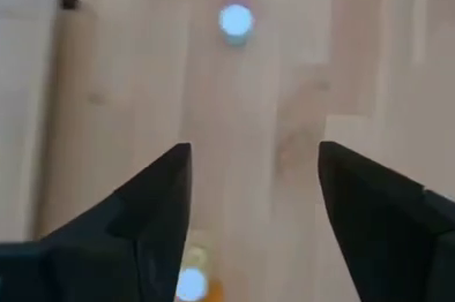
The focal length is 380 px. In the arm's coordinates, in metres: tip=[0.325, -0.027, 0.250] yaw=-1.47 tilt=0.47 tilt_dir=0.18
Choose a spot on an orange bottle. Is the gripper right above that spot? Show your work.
Orange bottle: pixel (195, 286)
Spot straight below the gripper: (242, 144)
Gap right in the picture ≈ -0.039 m
Gap up in the picture ≈ -0.113 m
Picture right, in the arm's axes = (cos(yaw), sin(yaw)) = (cos(-1.47), sin(-1.47)) = (0.101, -0.995)
Picture up, in the arm's axes = (-sin(yaw), cos(yaw)) = (0.995, 0.101)
Move = gap right * picture right + gap up * picture up = -0.039 * (0.101, -0.995) + (-0.113) * (0.995, 0.101) = (-0.116, 0.027) m
Target = tip + move = (0.325, -0.027) + (-0.116, 0.027) = (0.209, 0.000) m
Length of the move = sqrt((-0.116)^2 + 0.027^2) = 0.119 m
Lined up (within 0.02 m)? 0.119 >= 0.02, so no
